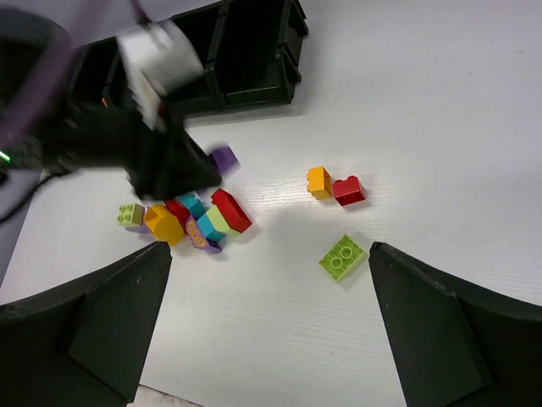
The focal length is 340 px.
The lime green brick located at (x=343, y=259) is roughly 0.05m across.
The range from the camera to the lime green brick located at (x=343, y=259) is 0.38m.
